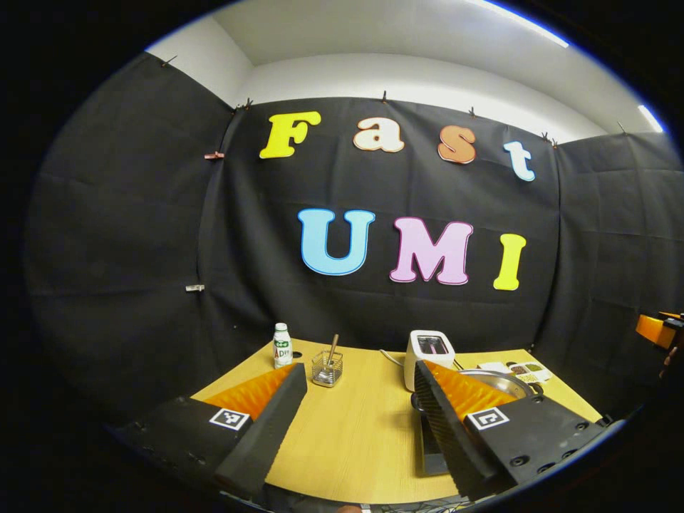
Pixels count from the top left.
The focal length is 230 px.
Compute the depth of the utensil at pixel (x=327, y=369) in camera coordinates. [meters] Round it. 0.60 m
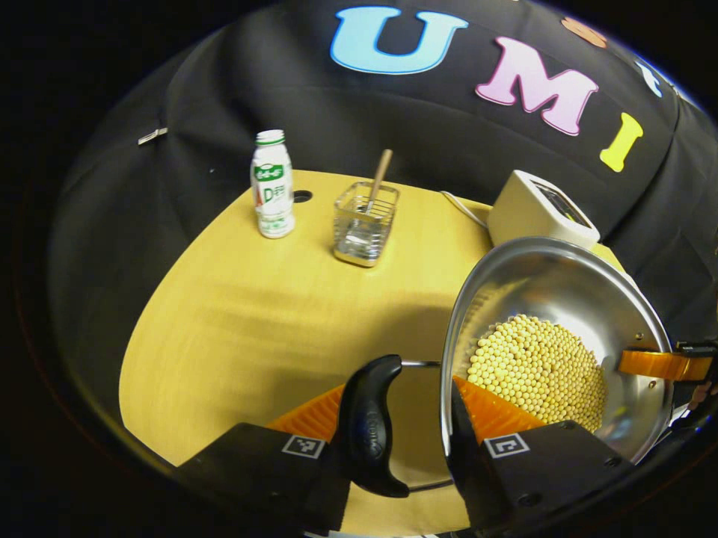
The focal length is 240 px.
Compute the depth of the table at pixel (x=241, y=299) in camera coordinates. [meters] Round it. 0.30 m
